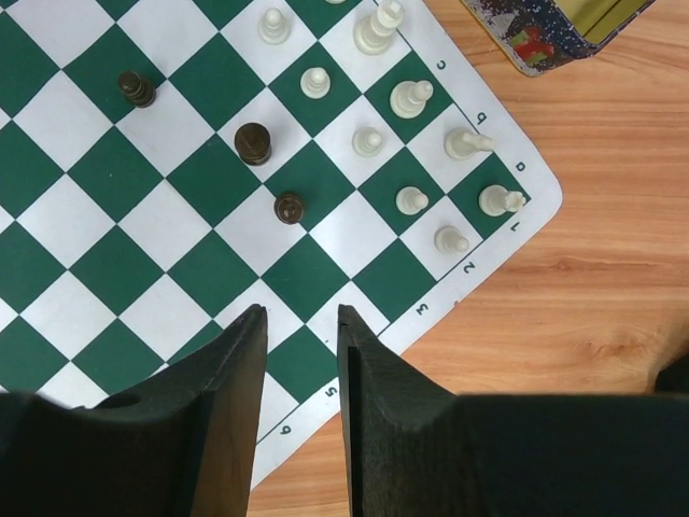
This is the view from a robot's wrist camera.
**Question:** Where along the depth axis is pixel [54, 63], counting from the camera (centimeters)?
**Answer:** 22.9cm

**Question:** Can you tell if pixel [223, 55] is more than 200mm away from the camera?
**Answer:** yes

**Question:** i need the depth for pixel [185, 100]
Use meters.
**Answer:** 0.242m

